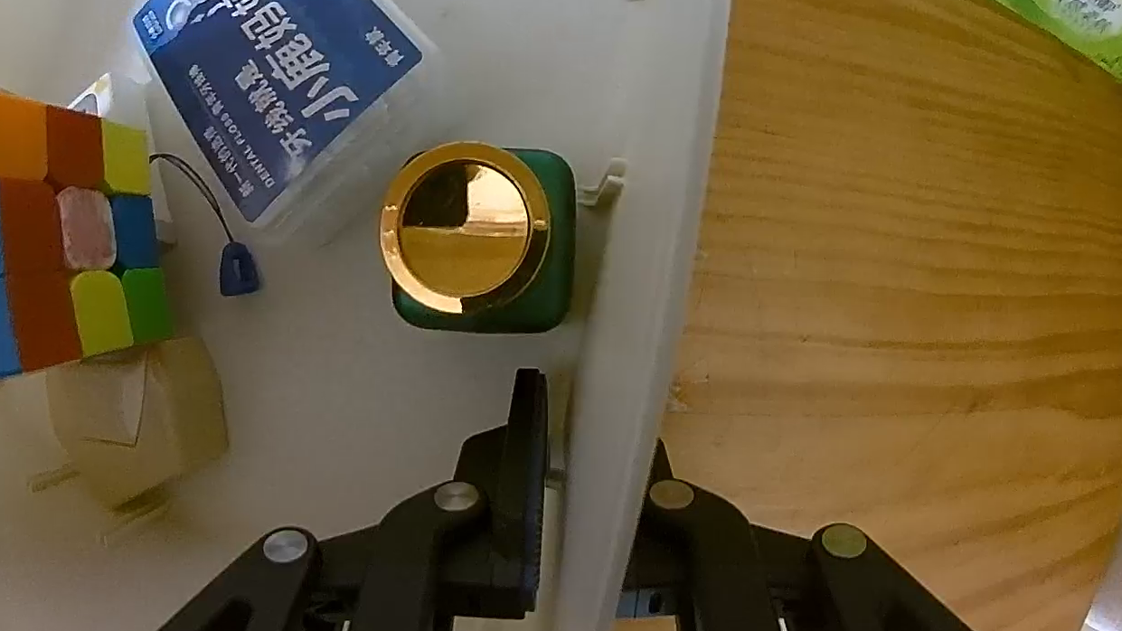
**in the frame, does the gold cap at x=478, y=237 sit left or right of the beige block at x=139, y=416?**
Right

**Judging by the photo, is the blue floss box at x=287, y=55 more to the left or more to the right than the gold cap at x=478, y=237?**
Left

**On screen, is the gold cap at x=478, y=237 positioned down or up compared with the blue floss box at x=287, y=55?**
Down

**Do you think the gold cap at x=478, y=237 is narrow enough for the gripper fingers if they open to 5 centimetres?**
Yes

